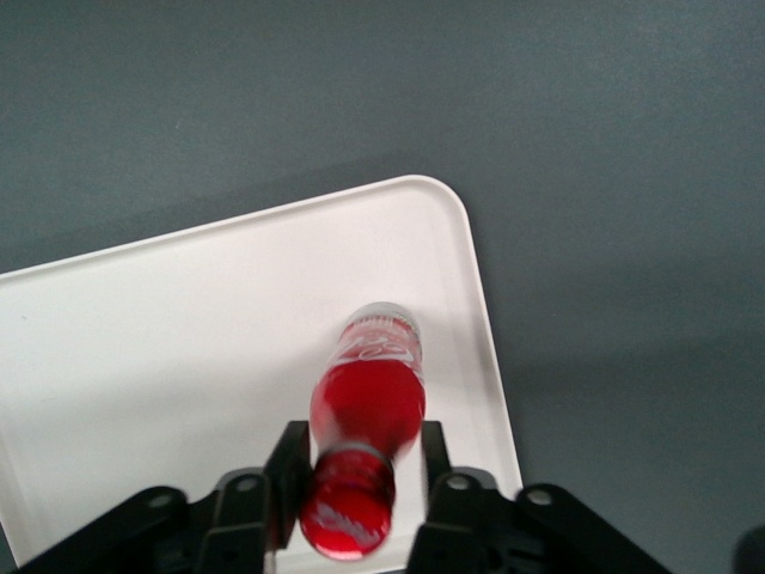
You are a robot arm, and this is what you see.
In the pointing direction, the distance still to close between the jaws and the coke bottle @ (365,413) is 0.9 centimetres.
